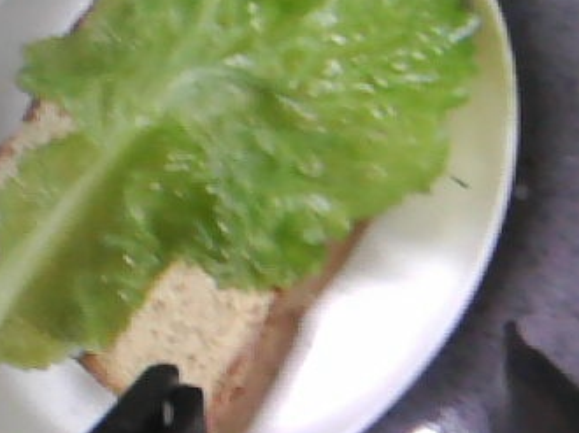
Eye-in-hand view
With the gripper at the image centre, which of its sides is more likely to bump the plate at (395, 302), left or right?

right

Sharing only one half of the picture, left or right, which half would mostly show the plate at (395, 302)?

right

